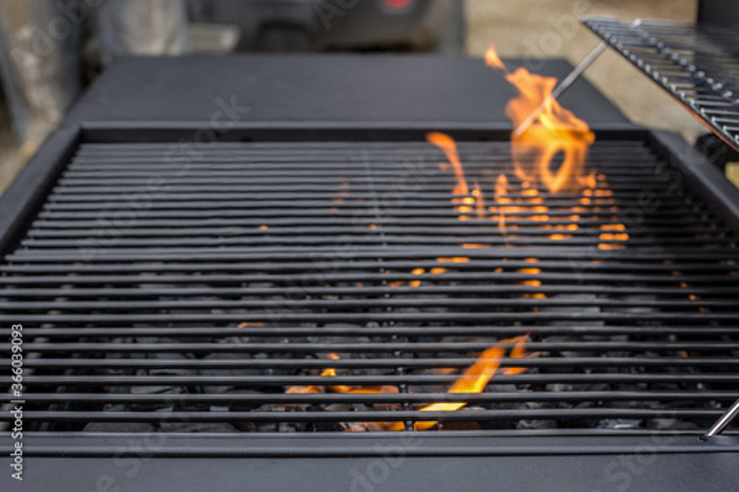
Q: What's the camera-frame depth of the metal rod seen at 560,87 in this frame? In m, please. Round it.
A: 0.90 m
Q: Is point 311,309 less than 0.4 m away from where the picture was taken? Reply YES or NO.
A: NO
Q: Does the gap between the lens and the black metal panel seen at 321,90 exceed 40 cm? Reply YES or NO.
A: YES
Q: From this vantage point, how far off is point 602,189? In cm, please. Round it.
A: 83 cm
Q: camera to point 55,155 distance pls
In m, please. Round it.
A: 0.84 m
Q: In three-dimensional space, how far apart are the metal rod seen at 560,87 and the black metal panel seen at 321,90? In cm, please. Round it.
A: 22 cm
